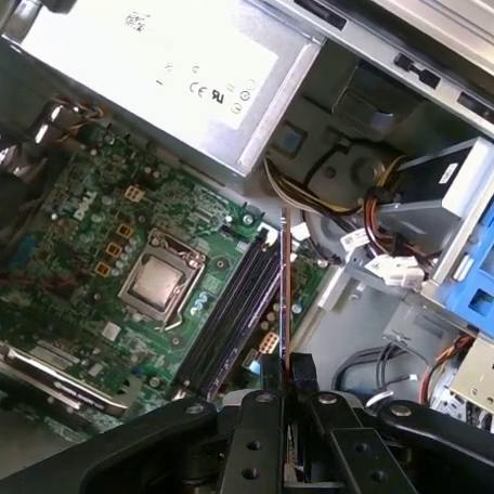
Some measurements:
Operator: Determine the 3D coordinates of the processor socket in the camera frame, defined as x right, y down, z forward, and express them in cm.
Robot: (-6.9, 2.3, 35.1)
